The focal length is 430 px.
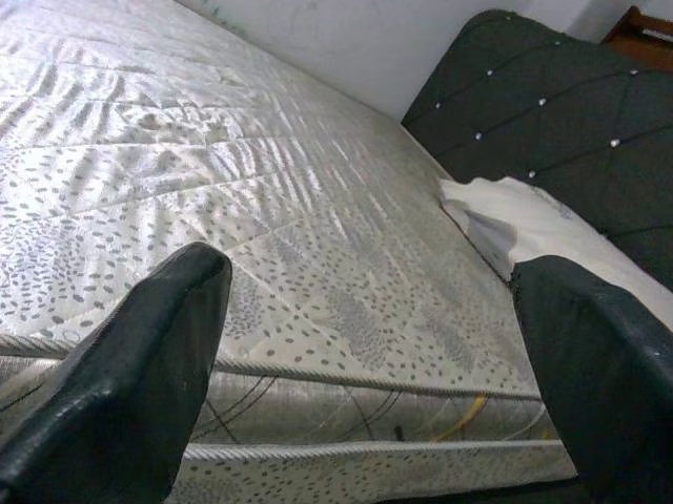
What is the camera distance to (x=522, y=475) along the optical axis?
672 millimetres

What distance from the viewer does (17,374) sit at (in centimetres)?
25.5

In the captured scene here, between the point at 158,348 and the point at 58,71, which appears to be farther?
the point at 58,71

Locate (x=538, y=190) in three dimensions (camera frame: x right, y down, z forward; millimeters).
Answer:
(495, -142, 1053)

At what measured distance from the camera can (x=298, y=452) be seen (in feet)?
1.233

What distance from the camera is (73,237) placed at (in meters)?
0.348

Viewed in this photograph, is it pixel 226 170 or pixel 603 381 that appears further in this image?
pixel 226 170

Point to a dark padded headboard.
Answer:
(547, 117)

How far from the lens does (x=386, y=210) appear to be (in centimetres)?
82.8

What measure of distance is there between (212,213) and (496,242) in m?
0.646

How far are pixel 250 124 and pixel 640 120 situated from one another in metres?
0.941

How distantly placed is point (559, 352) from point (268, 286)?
0.373 meters

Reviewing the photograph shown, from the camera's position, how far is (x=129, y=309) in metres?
0.066

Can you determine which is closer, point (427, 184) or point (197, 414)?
point (197, 414)

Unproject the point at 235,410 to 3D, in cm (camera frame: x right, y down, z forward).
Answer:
(-8.1, 12.6, 33.1)

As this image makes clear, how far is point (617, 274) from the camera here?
79.2 cm

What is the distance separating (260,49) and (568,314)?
1526 mm

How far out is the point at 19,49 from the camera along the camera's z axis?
541 millimetres
